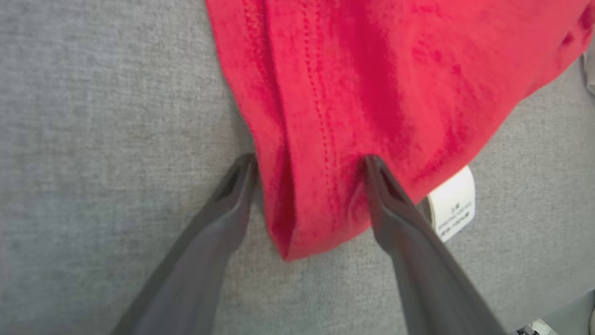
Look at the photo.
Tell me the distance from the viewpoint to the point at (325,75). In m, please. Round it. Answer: approximately 0.10 m
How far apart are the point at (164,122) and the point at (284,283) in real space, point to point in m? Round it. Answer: approximately 0.06 m
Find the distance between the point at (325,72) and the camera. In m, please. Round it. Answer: approximately 0.10 m
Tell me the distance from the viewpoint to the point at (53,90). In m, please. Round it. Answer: approximately 0.07 m
